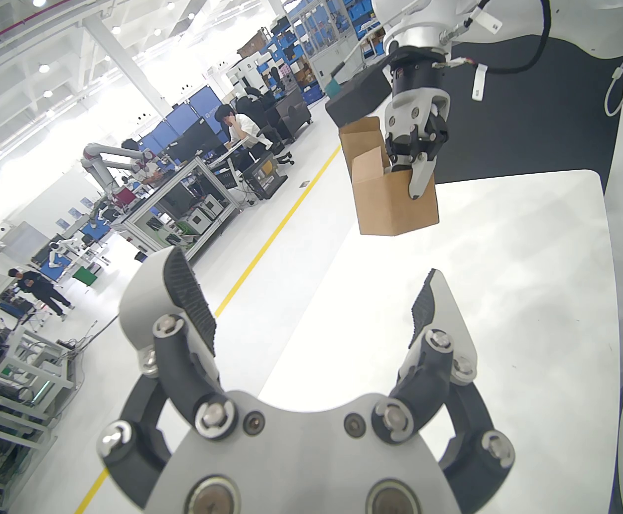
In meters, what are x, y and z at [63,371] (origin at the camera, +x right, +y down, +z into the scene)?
(-3.039, 1.401, 2.564)

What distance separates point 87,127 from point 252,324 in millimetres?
7537

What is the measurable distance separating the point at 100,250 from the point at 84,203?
1357 mm

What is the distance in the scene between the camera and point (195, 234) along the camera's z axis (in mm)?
2969

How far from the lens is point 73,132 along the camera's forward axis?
210.45 inches

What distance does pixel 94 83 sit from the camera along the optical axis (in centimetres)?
525.5

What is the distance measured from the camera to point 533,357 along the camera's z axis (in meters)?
0.364

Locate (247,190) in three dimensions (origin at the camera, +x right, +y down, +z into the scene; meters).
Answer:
(-0.888, -0.930, 3.269)

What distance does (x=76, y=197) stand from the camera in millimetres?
5782

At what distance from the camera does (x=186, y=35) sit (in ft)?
19.724

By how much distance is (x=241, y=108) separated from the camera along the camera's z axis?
3390mm

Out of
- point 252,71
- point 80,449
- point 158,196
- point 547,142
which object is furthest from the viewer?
point 252,71

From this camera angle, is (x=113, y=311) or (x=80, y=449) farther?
(x=113, y=311)

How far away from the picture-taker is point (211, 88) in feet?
21.310

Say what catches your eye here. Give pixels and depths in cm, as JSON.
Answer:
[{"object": "carton", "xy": [391, 192], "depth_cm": 31.8}]

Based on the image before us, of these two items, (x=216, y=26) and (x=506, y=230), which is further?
(x=216, y=26)

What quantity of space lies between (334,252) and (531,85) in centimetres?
143.6

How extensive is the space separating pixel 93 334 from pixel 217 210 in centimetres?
271.7
